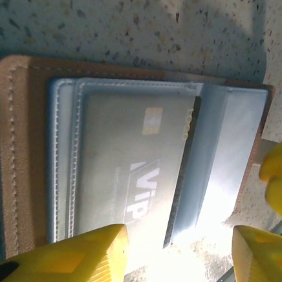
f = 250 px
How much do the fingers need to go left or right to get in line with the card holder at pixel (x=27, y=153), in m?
left by 0.047
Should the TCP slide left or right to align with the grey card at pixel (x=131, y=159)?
left
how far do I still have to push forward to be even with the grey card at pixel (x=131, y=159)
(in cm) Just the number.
2.0
